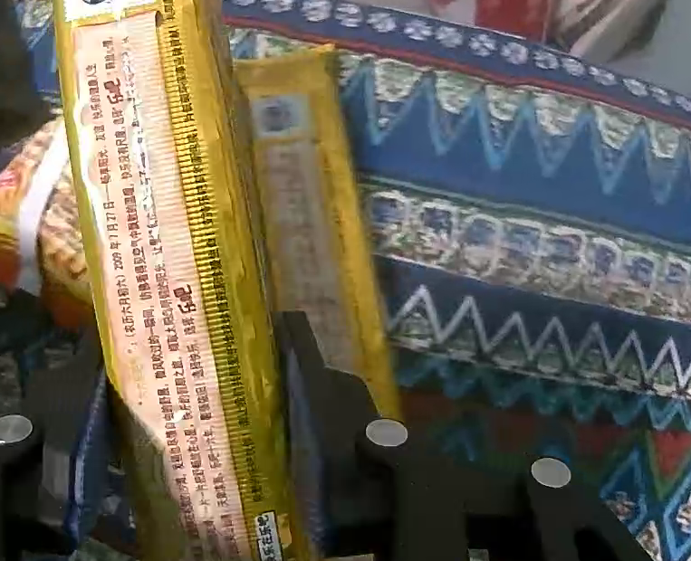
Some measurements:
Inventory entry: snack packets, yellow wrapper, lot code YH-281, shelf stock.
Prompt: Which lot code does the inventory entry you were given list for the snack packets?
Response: YH-281

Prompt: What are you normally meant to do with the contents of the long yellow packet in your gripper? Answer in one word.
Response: Eat

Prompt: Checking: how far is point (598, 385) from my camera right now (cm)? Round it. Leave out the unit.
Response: 19

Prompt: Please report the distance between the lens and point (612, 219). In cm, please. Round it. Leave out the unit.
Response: 20

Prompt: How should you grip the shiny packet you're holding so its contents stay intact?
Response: Gently, without squeezing hard

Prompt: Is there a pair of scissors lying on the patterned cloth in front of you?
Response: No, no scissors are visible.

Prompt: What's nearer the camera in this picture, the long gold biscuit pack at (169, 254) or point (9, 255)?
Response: long gold biscuit pack at (169, 254)

